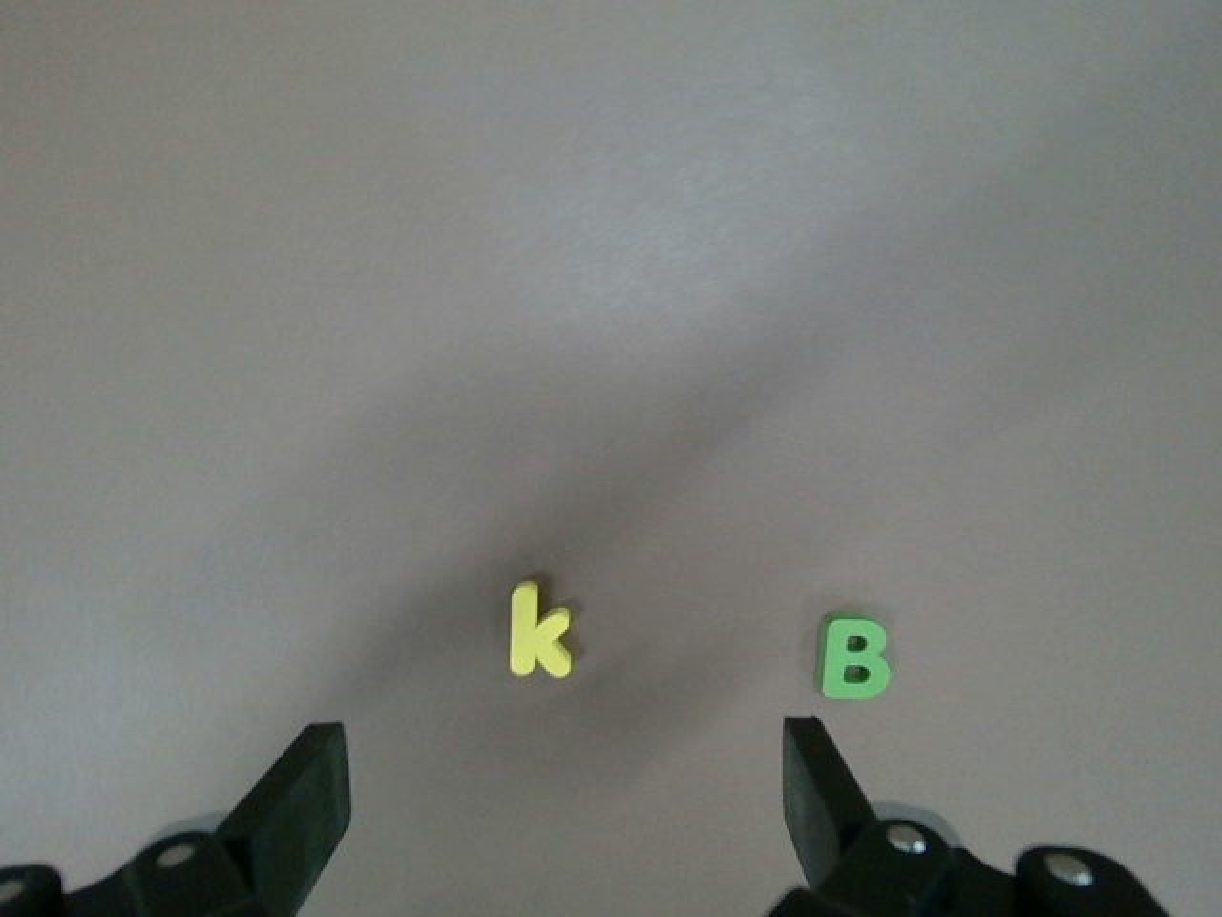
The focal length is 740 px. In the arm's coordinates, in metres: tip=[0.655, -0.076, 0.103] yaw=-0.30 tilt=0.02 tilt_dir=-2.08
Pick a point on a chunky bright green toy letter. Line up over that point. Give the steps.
Chunky bright green toy letter: at (854, 673)
Spot straight below the gripper: (583, 583)
Offset right in the image ≈ 0.100 m
Offset up in the image ≈ -0.036 m
Image right, in the arm's axes = (cos(yaw), sin(yaw)) = (cos(-0.30), sin(-0.30)) = (0.955, -0.296)
Image up, in the arm's axes = (-sin(yaw), cos(yaw)) = (0.296, 0.955)
Move = offset right × image right + offset up × image up = 0.100 × (0.955, -0.296) + (-0.036) × (0.296, 0.955) = (0.085, -0.064) m
Goal = tip + move = (0.655, -0.076) + (0.085, -0.064) = (0.740, -0.140) m
Length of the move = √(0.085² + (-0.064)²) = 0.106 m
Lined up to begin with (within 0.02 m)? 0.106 ≥ 0.02, so no
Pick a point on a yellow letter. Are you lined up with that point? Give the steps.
Yellow letter: at (537, 635)
Spot straight below the gripper: (583, 583)
Offset right in the image ≈ -0.017 m
Offset up in the image ≈ -0.017 m
Image right, in the arm's axes = (cos(yaw), sin(yaw)) = (cos(-0.30), sin(-0.30)) = (0.955, -0.296)
Image up, in the arm's axes = (-sin(yaw), cos(yaw)) = (0.296, 0.955)
Move = offset right × image right + offset up × image up = -0.017 × (0.955, -0.296) + (-0.017) × (0.296, 0.955) = (-0.021, -0.011) m
Goal = tip + move = (0.655, -0.076) + (-0.021, -0.011) = (0.634, -0.087) m
Length of the move = √((-0.021)² + (-0.011)²) = 0.024 m
Lined up (within 0.02 m)? 0.024 ≥ 0.02, so no
